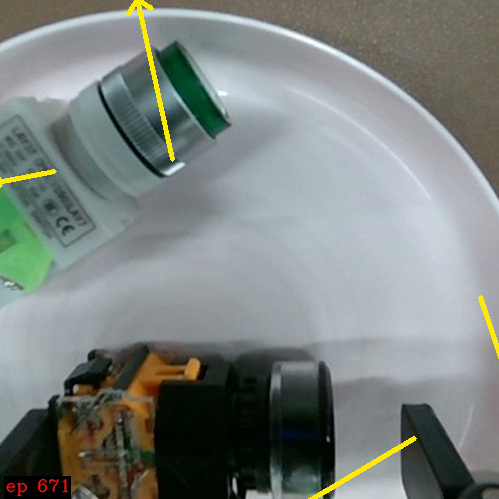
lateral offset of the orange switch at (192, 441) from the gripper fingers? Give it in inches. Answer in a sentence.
Compared with the fingertips, the orange switch at (192, 441) sits off to the side by 0.3 in left.

